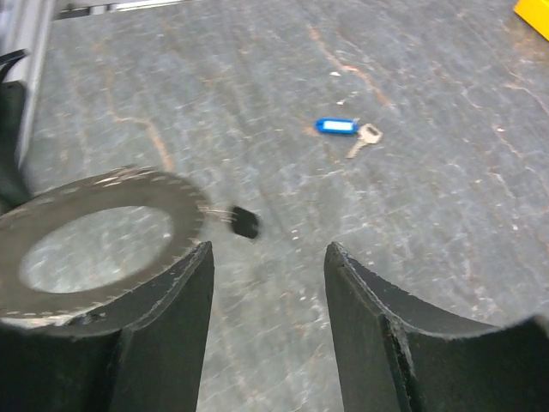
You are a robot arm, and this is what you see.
Please tell me whether the point at [88, 119] or the point at [530, 227] is farther from the camera.
point at [88, 119]
Estimate the camera's range to the point at [334, 27]. Give it in centimetres.
51.1
Checking: how far is the point at [505, 296] from my camera right now (centimetres)?
34.3
How far off is the point at [72, 81] from whoever took this picture (centimetres)?
48.2
How far is the point at [331, 377] from where the picture was taken (centimetres)?
31.8
Measure the straight-line distance from the point at [505, 296] to the point at [331, 377]. Give it in centimetres.
18.0
Find the depth of the point at [371, 185]. Give it in centimetres.
39.9
